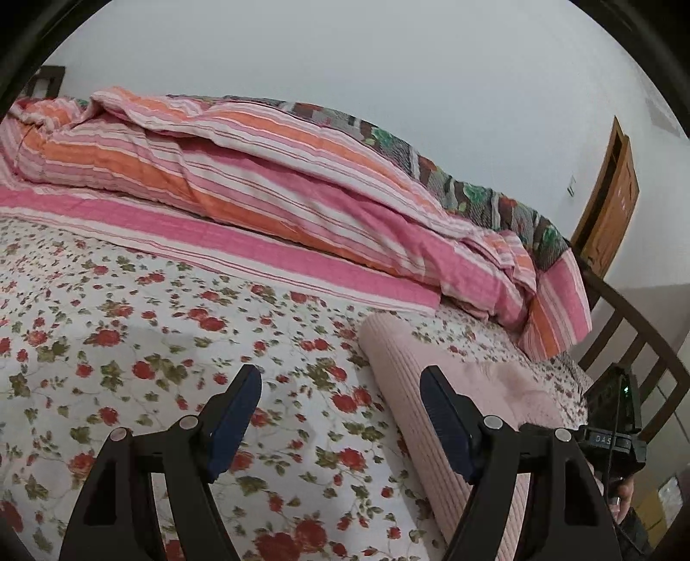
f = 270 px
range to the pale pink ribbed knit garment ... 0.228 meters.
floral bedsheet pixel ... (130, 337)
